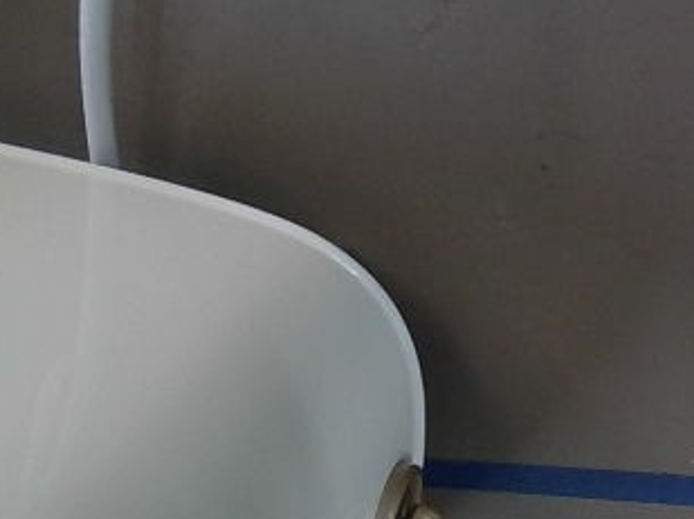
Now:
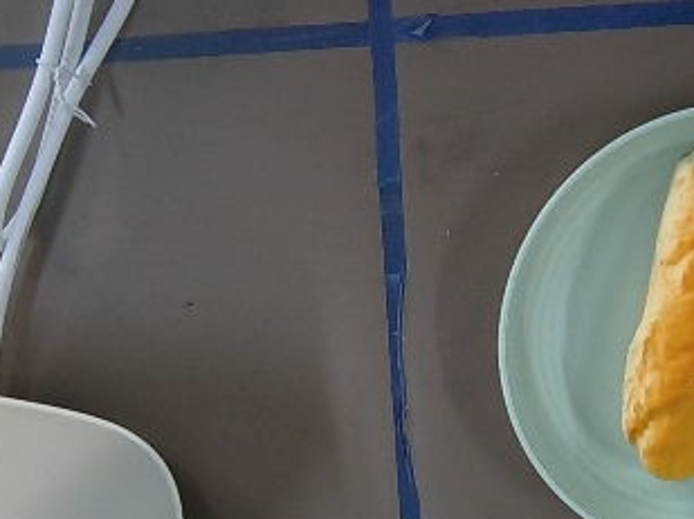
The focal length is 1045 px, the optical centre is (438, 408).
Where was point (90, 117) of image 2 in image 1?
out of view
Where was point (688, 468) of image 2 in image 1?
out of view
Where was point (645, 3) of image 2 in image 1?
out of view
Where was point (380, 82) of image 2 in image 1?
out of view
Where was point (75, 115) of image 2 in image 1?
out of view
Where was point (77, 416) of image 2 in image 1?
[242, 213]
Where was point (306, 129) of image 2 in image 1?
out of view
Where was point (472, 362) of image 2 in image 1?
out of view
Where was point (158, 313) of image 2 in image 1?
[389, 12]
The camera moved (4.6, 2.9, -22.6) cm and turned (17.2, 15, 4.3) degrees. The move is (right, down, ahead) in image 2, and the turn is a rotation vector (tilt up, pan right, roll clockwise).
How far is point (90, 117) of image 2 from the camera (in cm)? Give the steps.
In image 1: out of view, so can't triangulate
Depth by eye: about 44.7 cm
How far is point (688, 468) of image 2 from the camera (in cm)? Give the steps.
In image 1: out of view, so can't triangulate
Depth by eye: about 45.6 cm
